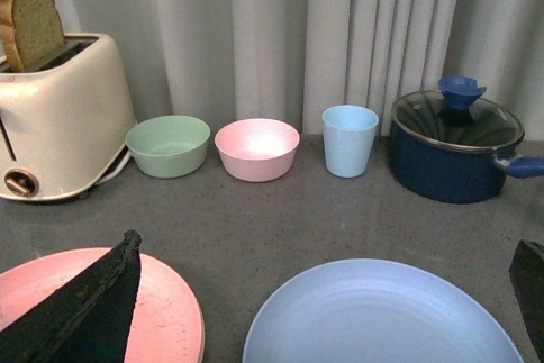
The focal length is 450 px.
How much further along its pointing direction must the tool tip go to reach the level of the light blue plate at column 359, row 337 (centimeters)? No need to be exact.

Approx. 19 centimeters.

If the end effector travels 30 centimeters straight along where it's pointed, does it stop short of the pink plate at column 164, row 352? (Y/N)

N.

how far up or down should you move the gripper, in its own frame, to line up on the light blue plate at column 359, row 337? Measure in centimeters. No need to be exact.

27 centimeters down.

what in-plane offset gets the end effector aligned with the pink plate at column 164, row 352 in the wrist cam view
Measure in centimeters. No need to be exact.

11 centimeters to the left, 26 centimeters down.

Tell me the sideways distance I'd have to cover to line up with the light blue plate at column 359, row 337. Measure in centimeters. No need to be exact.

6 centimeters to the right.

